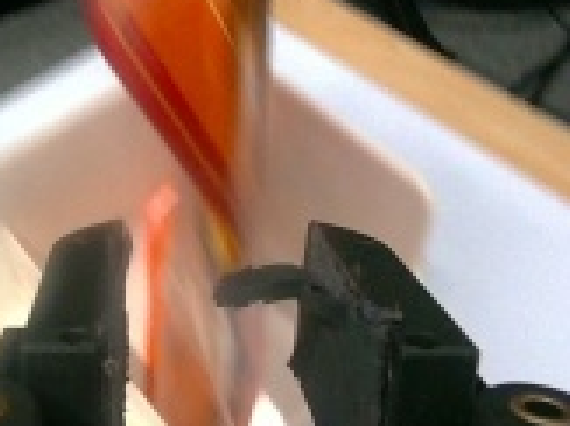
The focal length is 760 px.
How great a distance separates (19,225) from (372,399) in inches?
9.98

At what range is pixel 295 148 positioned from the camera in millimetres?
328

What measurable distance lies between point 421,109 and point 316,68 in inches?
2.64

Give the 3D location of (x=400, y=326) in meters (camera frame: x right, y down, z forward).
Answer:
(0.011, 0.012, 0.081)

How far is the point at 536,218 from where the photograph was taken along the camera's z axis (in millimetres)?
403

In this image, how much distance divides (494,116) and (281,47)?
131 millimetres

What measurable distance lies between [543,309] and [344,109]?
0.153 m

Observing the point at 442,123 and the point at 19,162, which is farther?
the point at 442,123

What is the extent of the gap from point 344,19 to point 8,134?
0.803 feet

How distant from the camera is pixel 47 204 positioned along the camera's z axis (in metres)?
0.310

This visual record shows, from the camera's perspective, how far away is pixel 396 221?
11.85 inches

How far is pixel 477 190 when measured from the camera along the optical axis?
0.412 meters

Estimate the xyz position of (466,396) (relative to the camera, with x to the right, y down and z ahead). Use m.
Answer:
(0.017, 0.018, 0.079)

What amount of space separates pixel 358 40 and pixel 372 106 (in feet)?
0.289

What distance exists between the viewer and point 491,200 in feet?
1.337

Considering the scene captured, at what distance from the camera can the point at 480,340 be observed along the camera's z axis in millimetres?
352

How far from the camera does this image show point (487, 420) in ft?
0.237

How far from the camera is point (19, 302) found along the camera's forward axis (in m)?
0.333

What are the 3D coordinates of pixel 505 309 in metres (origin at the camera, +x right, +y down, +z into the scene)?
(0.096, 0.044, 0.364)
